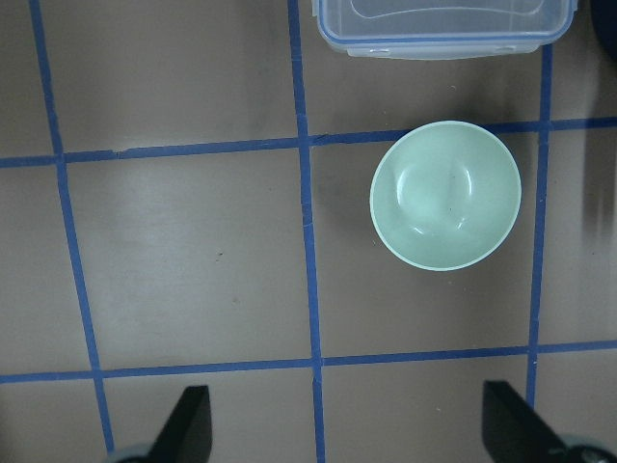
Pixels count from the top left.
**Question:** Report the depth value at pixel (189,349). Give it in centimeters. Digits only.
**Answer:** 49.4

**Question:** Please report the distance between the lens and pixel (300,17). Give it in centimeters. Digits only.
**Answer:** 42.1

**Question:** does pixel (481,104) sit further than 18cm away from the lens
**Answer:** yes

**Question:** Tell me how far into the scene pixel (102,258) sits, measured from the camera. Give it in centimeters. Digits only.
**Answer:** 47.2

